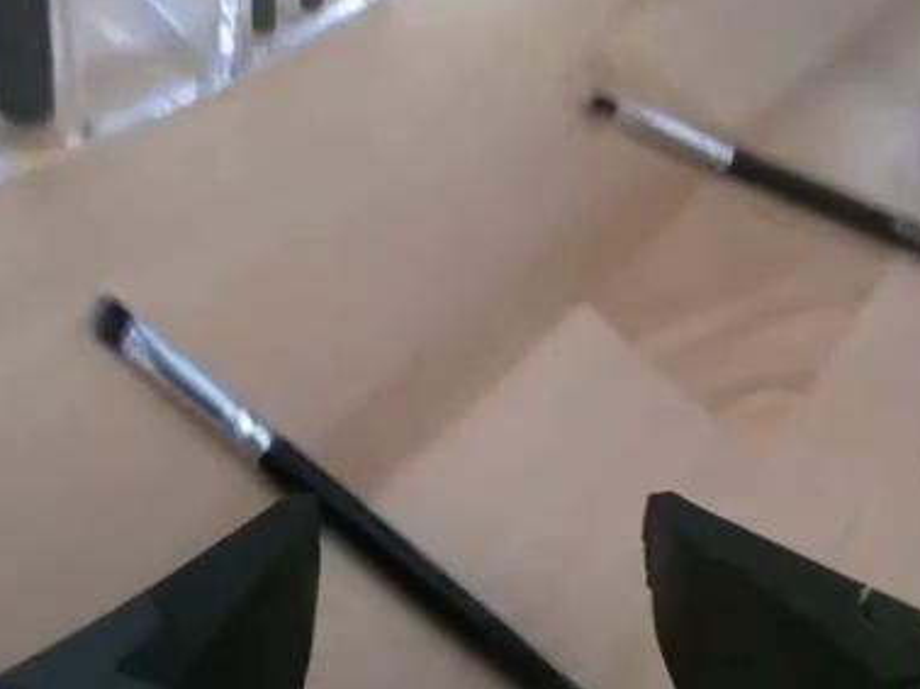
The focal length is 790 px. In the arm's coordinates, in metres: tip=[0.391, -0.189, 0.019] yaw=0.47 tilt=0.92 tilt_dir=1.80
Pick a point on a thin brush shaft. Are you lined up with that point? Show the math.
Thin brush shaft: at (896, 230)
Where the gripper would land, going straight down: (437, 577)
Gap right in the image ~ 0.121 m
Gap up in the image ~ 0.099 m
Image right, in the arm's axes = (cos(yaw), sin(yaw)) = (cos(0.47), sin(0.47)) = (0.892, 0.453)
Image up, in the arm's axes = (-sin(yaw), cos(yaw)) = (-0.453, 0.892)
Move = gap right * image right + gap up * image up = 0.121 * (0.892, 0.453) + 0.099 * (-0.453, 0.892) = (0.063, 0.143) m
Goal = tip + move = (0.391, -0.189) + (0.063, 0.143) = (0.454, -0.046) m
Distance to move = sqrt(0.063**2 + 0.143**2) = 0.156 m
Lined up (within 0.02 m)? 0.156 >= 0.02, so no
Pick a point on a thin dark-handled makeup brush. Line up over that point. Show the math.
Thin dark-handled makeup brush: at (658, 125)
Where the gripper would land, going straight down: (437, 577)
Gap right in the image ~ 0.058 m
Gap up in the image ~ 0.121 m
Image right, in the arm's axes = (cos(yaw), sin(yaw)) = (cos(0.47), sin(0.47)) = (0.892, 0.453)
Image up, in the arm's axes = (-sin(yaw), cos(yaw)) = (-0.453, 0.892)
Move = gap right * image right + gap up * image up = 0.058 * (0.892, 0.453) + 0.121 * (-0.453, 0.892) = (-0.003, 0.134) m
Goal = tip + move = (0.391, -0.189) + (-0.003, 0.134) = (0.388, -0.055) m
Distance to move = sqrt((-0.003)**2 + 0.134**2) = 0.134 m
Lined up to begin with (within 0.02 m)? 0.134 >= 0.02, so no
